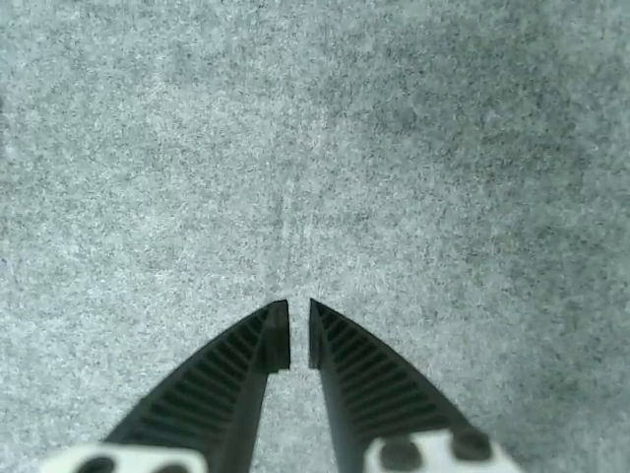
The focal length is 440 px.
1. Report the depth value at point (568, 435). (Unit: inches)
approx. 9.8 in
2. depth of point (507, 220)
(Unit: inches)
approx. 8.8 in
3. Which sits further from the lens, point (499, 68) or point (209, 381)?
point (499, 68)
